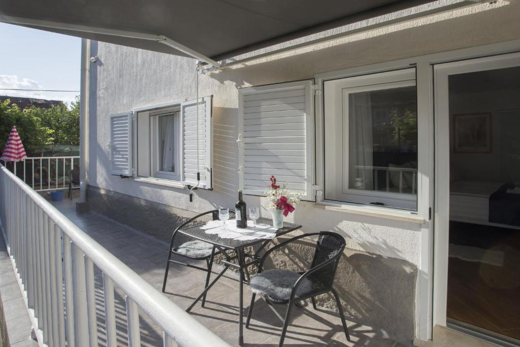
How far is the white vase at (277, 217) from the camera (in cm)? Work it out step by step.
Edges: (276, 209), (279, 229)
Actual size ≈ 19.0 cm
Size in pixels = sqrt((279 - 276)^2 + (229 - 209)^2) = 20 px
Focal length ≈ 330 px
Distance = focal length * actual size / size in pixels = 330 * 19.0 / 20 = 313.5 cm
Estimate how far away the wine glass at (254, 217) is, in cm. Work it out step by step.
Edges: (254, 207), (254, 227)
Actual size ≈ 20.2 cm
Size in pixels = 227 - 207 = 20 px
Distance = focal length * actual size / size in pixels = 330 * 20.2 / 20 = 333.3 cm
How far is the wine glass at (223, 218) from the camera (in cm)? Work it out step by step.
Edges: (223, 207), (224, 229)
Actual size ≈ 21.3 cm
Size in pixels = sqrt((224 - 223)^2 + (229 - 207)^2) = 22 px
Distance = focal length * actual size / size in pixels = 330 * 21.3 / 22 = 319.5 cm
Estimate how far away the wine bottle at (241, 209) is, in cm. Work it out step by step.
Edges: (240, 189), (241, 228)
Actual size ≈ 37.3 cm
Size in pixels = sqrt((241 - 240)^2 + (228 - 189)^2) = 39 px
Distance = focal length * actual size / size in pixels = 330 * 37.3 / 39 = 315.6 cm
